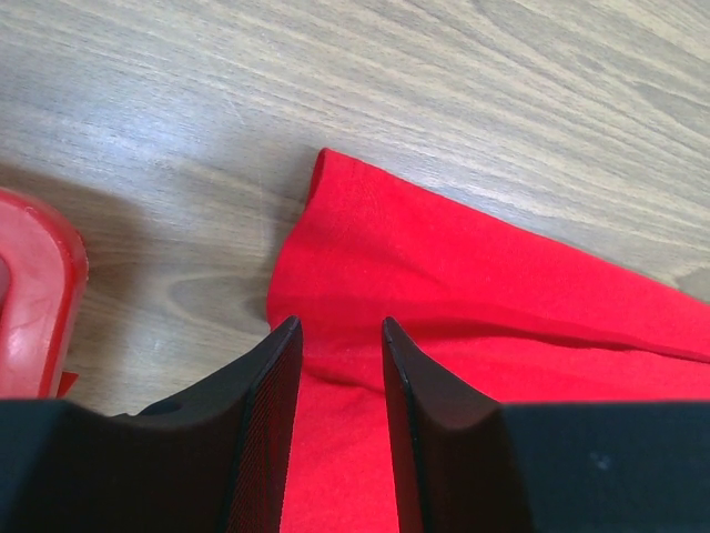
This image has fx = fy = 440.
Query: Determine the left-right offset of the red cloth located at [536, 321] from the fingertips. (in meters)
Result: Right 0.106m
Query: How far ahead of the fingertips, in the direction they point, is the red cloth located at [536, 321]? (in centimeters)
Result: 5.2cm
